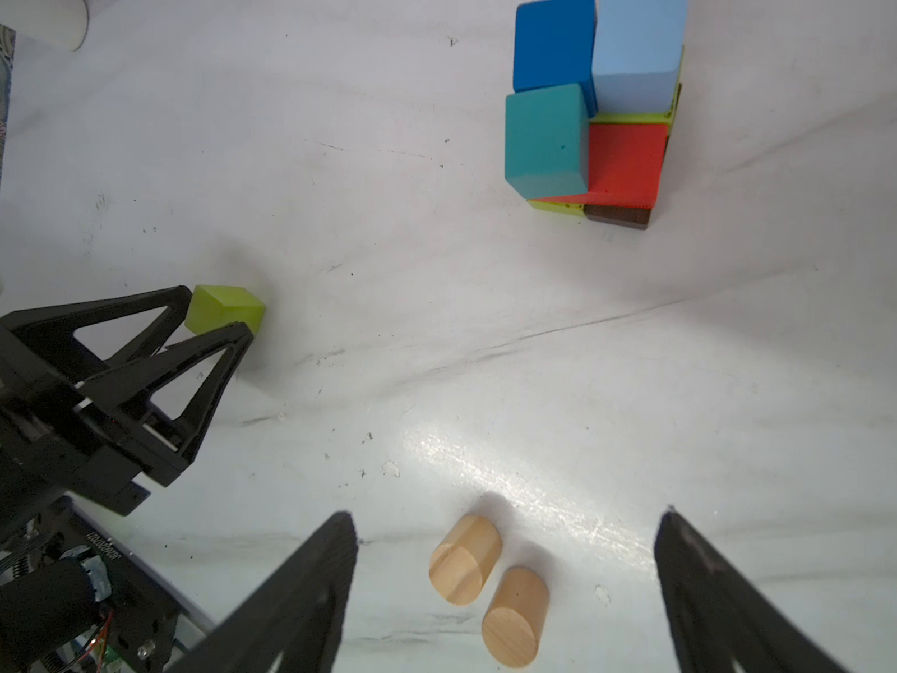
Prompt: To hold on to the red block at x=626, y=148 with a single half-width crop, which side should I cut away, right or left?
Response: left

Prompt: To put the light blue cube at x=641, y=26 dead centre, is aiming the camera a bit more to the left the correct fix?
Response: no

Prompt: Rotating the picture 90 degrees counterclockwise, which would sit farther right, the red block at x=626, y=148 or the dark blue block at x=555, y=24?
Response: the red block

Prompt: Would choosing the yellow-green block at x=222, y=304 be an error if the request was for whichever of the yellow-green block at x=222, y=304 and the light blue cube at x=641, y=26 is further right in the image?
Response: yes

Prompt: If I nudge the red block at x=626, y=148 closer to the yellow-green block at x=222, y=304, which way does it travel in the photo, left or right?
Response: left

